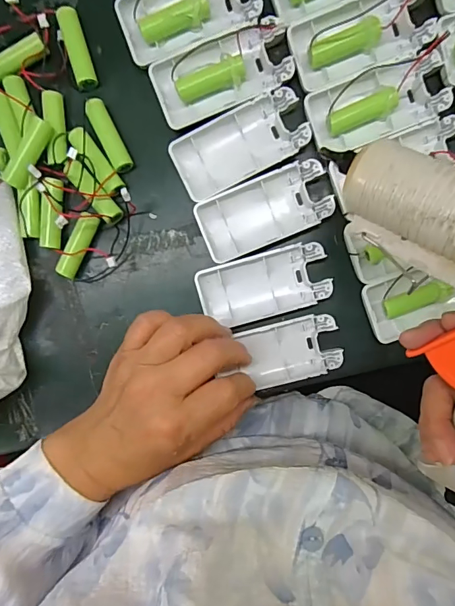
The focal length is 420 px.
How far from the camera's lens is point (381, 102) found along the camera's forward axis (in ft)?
0.977

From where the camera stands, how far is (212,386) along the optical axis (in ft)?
0.874

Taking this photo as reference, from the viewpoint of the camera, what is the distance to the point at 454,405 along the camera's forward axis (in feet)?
0.772

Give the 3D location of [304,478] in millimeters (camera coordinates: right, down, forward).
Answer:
(45, 103, 236)

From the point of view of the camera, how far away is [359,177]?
0.216 metres

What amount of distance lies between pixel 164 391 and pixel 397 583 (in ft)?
0.549

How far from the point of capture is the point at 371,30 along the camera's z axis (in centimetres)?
29.8

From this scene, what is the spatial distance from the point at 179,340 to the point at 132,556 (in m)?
0.122

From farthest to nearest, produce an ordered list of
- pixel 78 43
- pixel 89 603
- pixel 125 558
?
pixel 78 43 → pixel 125 558 → pixel 89 603

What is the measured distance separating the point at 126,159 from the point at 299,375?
20.1 centimetres

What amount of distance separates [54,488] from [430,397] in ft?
0.815

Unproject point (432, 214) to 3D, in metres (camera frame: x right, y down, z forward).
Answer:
(0.096, -0.041, 0.197)

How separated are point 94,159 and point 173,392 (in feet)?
0.579

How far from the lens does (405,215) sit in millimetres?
206

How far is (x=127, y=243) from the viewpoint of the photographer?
0.330m

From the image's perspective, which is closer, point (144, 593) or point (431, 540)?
point (144, 593)

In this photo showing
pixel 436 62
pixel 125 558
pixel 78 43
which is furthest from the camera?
pixel 78 43

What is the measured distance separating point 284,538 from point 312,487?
0.109 feet

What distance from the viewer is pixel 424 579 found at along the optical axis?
0.201 metres

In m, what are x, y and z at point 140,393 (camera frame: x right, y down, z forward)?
(-0.054, 0.057, 0.265)

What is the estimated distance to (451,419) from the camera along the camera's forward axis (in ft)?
0.767

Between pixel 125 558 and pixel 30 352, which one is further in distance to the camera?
pixel 30 352

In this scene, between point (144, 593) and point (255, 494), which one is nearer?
point (144, 593)
